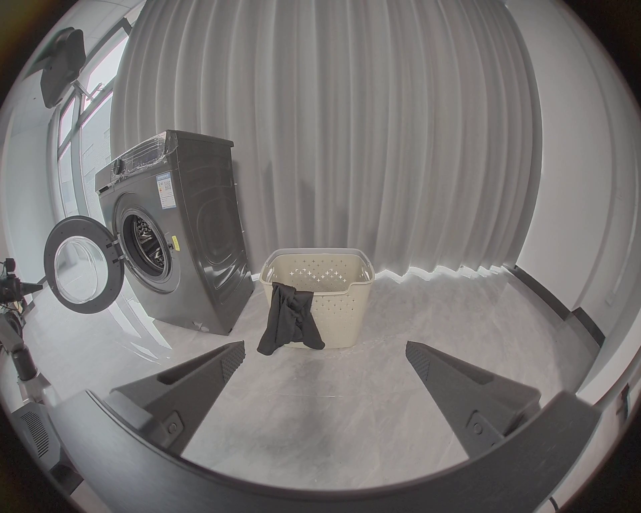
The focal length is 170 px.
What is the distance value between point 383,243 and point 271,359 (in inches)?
34.86

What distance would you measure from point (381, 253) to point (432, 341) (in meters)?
0.599

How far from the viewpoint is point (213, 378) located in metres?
0.063

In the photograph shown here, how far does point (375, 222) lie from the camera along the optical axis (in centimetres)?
99.7

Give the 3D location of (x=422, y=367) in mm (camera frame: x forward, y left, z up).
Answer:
(80, -59, -64)

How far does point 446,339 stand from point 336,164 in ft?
3.453

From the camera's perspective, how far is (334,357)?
639mm

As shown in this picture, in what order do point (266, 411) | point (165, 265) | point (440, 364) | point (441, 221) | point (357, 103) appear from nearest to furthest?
point (440, 364)
point (266, 411)
point (165, 265)
point (357, 103)
point (441, 221)

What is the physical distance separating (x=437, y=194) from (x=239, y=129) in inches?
47.72

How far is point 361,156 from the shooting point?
0.813 m

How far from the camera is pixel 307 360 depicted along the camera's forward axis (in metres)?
0.631

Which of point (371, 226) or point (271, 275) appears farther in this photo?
point (371, 226)

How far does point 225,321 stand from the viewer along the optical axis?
0.694 m

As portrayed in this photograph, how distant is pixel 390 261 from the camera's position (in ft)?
3.691

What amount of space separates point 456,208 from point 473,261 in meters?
0.505

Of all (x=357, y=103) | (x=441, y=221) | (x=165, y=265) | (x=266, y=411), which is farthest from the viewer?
(x=441, y=221)

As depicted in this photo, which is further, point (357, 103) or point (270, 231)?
point (270, 231)

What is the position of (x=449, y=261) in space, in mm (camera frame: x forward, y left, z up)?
(1131, -980, -43)

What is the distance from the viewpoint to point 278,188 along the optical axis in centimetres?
91.0

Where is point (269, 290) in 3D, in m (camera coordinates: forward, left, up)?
(0.531, 0.162, -0.108)

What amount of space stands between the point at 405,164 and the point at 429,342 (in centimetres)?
93.0

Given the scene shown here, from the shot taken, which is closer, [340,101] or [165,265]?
[165,265]

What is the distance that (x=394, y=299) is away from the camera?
944 mm
